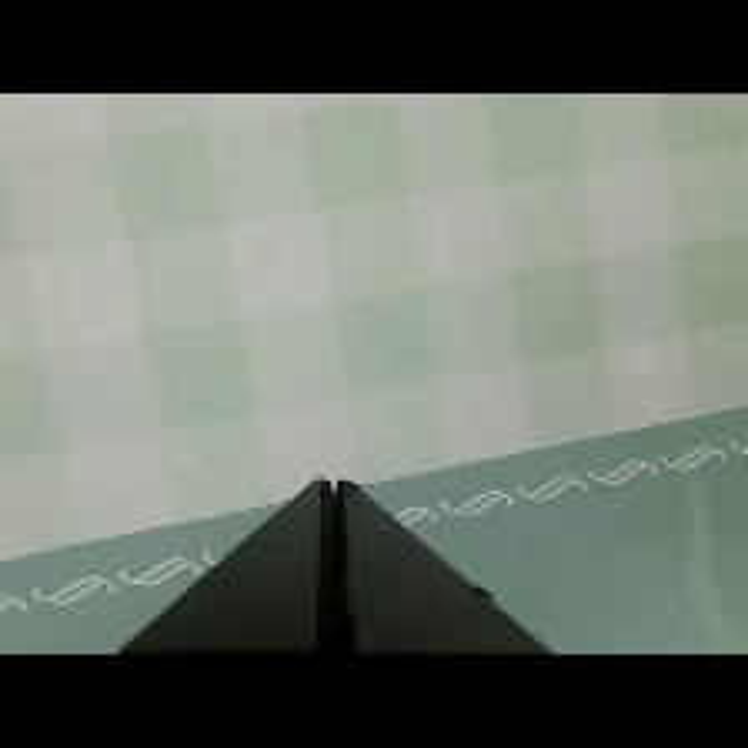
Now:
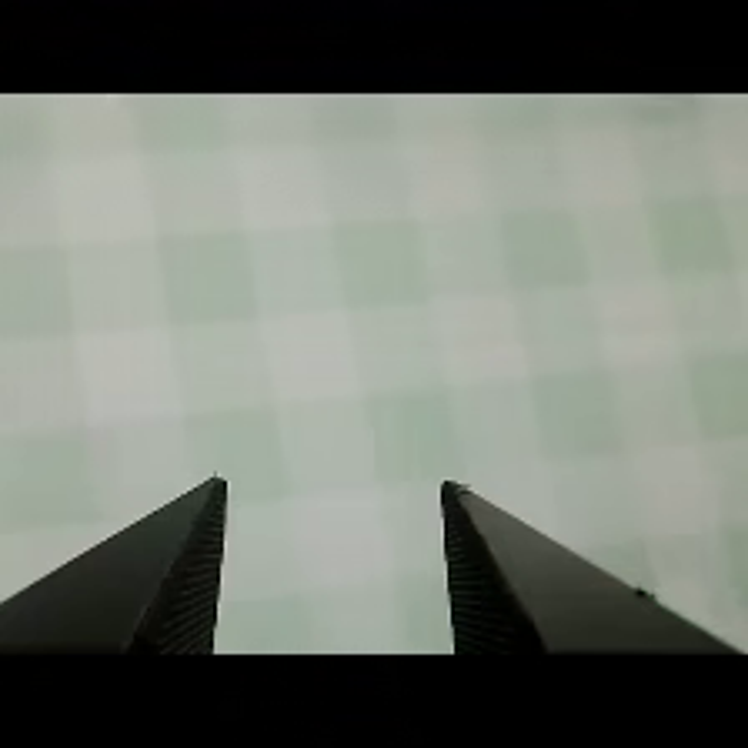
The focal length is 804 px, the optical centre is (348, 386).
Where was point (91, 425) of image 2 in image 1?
[0, 152]
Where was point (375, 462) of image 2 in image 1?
[311, 185]
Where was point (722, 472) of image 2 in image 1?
[679, 189]
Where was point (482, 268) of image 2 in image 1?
out of view
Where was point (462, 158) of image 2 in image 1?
out of view
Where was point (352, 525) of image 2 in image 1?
[288, 253]
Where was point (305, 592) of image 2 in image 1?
[243, 322]
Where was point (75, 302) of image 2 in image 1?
out of view
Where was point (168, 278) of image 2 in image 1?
out of view
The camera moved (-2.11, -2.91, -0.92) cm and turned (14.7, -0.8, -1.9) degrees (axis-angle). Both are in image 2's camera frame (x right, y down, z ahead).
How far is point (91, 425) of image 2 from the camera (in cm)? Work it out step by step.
Match in image 1: (0, 152)
Lens distortion: small
With the camera's turn undone = (0, 152) rotated by (-14.7, 0.8, 1.9) degrees = (31, 355)
Disparity in y = 355 - 425 = -70 px
Pixels from centre = 355 - 386 = -31 px
Depth = (focal length · move down - pixels from centre · move ahead) / disparity = (804 · (-2.91) - (-31) · (-0.92)) / (-70) = (-2339.64 - 28.52) / (-70) = -2368.16 / (-70) = 33.8 cm
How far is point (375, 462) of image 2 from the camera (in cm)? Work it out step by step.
Match in image 1: (311, 185)
Lens distortion: small
With the camera's turn undone = (311, 185) rotated by (-14.7, 0.8, 1.9) degrees = (326, 394)
Disparity in y = 394 - 462 = -68 px
Pixels from centre = 394 - 386 = 8 px
Depth = (focal length · move down - pixels from centre · move ahead) / disparity = (804 · (-2.91) - 8 · (-0.92)) / (-68) = (-2339.64 - (-7.36)) / (-68) = -2332.28 / (-68) = 34.3 cm
